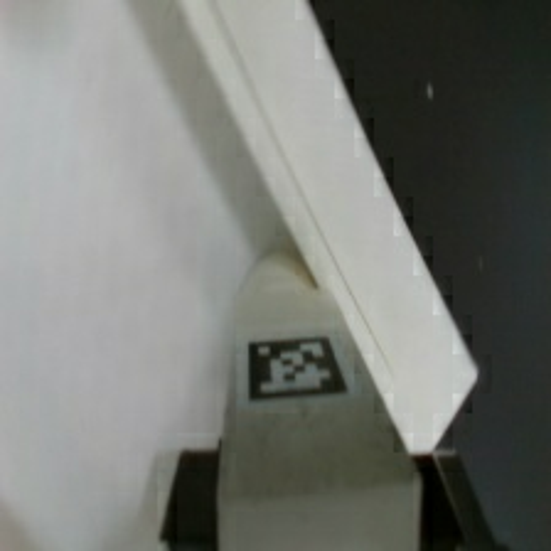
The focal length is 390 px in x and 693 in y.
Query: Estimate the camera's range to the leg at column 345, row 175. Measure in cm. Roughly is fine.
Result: 12
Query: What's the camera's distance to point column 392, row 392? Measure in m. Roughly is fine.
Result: 0.12
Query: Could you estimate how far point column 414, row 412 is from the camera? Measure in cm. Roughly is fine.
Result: 13
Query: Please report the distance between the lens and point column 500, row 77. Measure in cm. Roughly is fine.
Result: 14
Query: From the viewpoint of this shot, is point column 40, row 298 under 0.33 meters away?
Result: yes
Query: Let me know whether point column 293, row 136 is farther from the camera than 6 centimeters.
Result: yes
